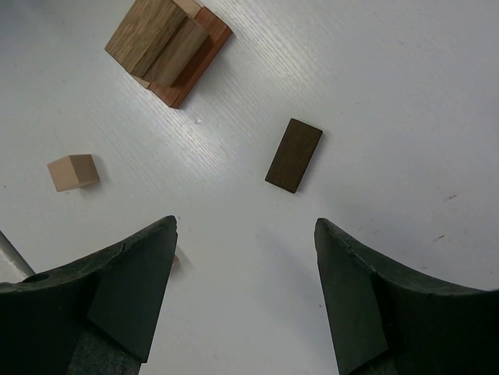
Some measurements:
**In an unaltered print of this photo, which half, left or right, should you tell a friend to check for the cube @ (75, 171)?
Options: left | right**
left

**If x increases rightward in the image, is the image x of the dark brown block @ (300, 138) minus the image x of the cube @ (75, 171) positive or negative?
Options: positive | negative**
positive

